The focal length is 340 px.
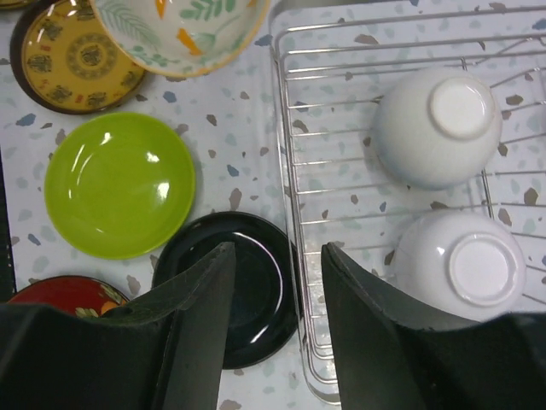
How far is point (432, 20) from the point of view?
0.391 metres

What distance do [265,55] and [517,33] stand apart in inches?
11.76

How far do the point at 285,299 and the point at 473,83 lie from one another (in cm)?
25.6

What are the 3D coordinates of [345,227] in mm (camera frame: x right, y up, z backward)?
(70, -18, -355)

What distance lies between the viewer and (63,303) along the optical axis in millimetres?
325

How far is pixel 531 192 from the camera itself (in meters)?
0.366

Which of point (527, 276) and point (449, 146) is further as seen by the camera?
point (527, 276)

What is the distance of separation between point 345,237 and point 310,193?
0.193 ft

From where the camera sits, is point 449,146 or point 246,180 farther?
point 246,180

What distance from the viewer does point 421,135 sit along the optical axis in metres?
0.283

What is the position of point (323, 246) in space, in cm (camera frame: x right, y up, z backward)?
(2.0, -1.6, -15.2)

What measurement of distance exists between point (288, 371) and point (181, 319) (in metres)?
0.297

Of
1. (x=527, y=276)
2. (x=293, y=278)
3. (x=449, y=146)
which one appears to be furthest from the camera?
(x=527, y=276)

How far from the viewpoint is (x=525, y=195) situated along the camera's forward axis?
366 mm

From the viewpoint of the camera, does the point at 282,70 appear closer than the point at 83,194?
No

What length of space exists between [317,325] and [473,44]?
1.201ft

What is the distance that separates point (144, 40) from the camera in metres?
0.227

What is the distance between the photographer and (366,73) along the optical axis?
379 millimetres

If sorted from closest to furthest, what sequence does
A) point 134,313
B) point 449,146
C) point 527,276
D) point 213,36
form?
point 134,313
point 213,36
point 449,146
point 527,276

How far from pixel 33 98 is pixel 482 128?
1.424 feet

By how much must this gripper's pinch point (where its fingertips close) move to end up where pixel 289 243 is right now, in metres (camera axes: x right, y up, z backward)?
(0.011, -0.014, -0.181)

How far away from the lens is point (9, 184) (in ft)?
1.151

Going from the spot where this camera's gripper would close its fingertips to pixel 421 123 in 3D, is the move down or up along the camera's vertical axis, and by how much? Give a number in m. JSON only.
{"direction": "up", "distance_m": 0.091}

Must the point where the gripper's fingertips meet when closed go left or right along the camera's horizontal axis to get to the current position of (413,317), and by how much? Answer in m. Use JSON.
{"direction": "right", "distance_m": 0.030}

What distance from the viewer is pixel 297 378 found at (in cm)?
33.4

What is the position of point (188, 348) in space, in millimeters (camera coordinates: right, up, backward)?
(-21, -33, -78)

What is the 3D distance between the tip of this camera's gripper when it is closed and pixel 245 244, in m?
0.196
